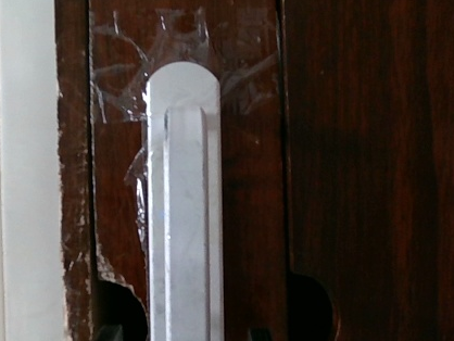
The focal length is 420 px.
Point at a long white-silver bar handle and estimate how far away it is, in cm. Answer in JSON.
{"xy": [183, 283], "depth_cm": 15.5}
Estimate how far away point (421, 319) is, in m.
0.188
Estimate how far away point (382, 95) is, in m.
0.187
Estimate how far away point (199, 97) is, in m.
0.174
